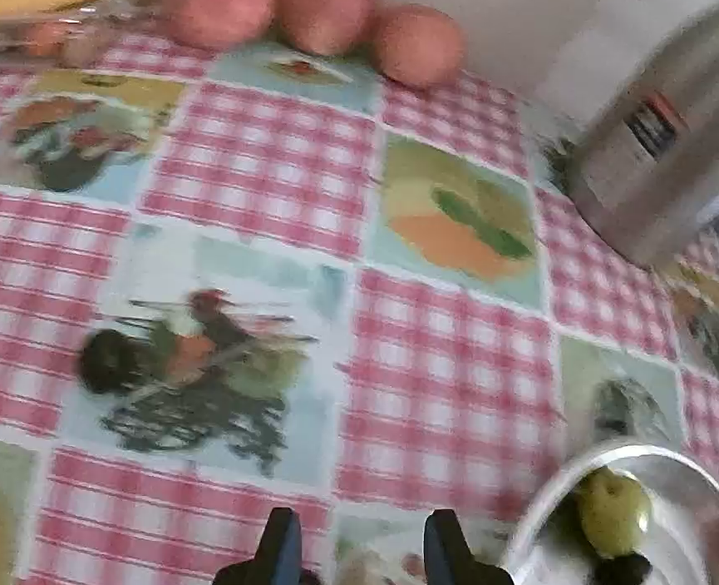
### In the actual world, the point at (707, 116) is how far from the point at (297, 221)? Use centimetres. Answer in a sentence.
A string stretched from the point at (707, 116) to the point at (297, 221) would measure 28 cm.

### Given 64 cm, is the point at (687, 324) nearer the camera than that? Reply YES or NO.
YES.

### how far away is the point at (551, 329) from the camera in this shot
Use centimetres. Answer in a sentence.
The point at (551, 329) appears at a camera distance of 30 cm.

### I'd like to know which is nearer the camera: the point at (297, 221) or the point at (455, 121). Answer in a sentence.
The nearer to the camera, of the point at (297, 221) and the point at (455, 121), is the point at (297, 221).

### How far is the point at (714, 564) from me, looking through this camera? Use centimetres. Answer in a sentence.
The distance between the lens and the point at (714, 564) is 24 cm.

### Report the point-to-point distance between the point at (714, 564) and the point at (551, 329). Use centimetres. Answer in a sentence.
The straight-line distance between the point at (714, 564) and the point at (551, 329) is 20 cm.

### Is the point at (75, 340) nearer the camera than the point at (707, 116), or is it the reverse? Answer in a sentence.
In the depth comparison of the point at (75, 340) and the point at (707, 116), the closer one is the point at (75, 340).

